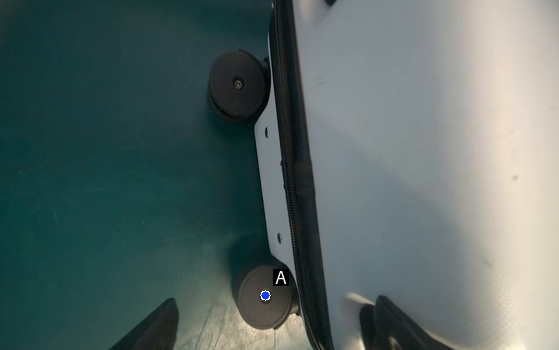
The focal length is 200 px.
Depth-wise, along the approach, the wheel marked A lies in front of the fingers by 2.7 in.
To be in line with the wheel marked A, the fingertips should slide 0.4 in left.
